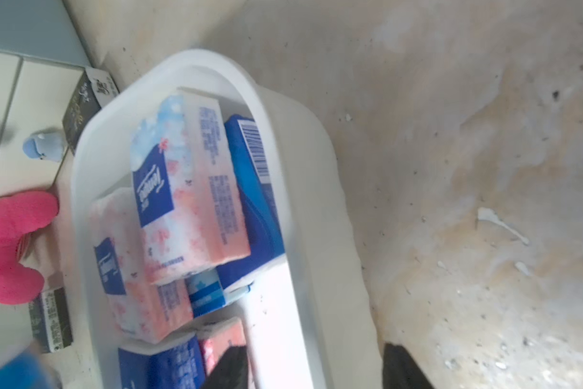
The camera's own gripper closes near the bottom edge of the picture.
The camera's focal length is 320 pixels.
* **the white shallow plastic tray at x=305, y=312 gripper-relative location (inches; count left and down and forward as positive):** [0.0, -0.3, 0.4]
